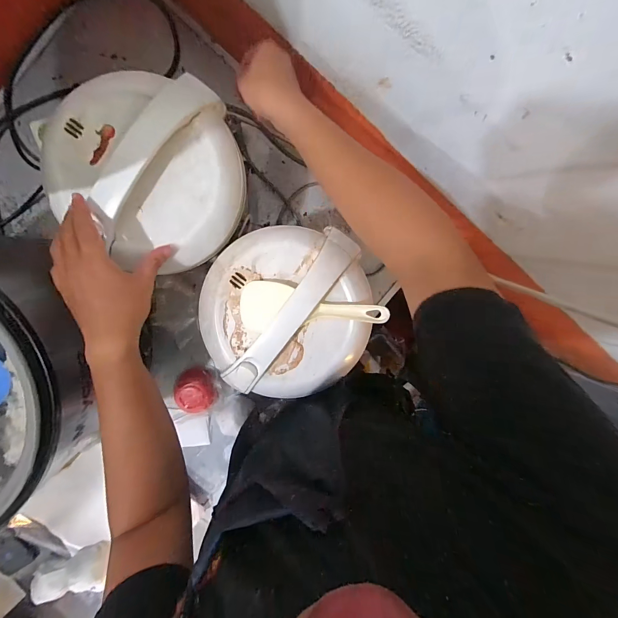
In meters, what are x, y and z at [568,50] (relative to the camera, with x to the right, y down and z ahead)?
(0.181, -0.180, 0.215)

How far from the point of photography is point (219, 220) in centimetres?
41.3

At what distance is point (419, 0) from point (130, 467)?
1.790ft

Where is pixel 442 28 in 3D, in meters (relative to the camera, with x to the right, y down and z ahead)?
(0.115, -0.241, 0.264)

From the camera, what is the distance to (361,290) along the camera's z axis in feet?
1.451

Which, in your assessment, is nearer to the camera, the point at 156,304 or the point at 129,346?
the point at 129,346

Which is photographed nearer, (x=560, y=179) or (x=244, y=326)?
(x=560, y=179)

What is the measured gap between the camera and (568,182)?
29.9cm

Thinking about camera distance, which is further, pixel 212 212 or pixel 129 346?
pixel 212 212

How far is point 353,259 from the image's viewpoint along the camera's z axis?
0.433m

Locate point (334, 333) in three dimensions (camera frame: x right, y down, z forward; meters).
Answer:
(0.036, 0.034, 0.436)

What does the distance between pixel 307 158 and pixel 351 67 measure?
0.412 ft

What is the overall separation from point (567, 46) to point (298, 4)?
285 millimetres

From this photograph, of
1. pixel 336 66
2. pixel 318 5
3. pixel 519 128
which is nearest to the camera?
pixel 519 128

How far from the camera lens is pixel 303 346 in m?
0.440

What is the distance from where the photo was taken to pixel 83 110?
0.368 meters

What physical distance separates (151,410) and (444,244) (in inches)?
15.44

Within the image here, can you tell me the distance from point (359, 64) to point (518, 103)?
192 millimetres

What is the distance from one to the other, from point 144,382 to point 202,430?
37.3 centimetres

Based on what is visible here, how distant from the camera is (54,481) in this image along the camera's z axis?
0.681m

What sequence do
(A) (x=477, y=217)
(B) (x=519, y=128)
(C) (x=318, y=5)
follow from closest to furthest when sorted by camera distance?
(B) (x=519, y=128) → (C) (x=318, y=5) → (A) (x=477, y=217)

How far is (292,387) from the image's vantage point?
447mm

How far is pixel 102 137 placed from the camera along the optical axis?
14.90 inches
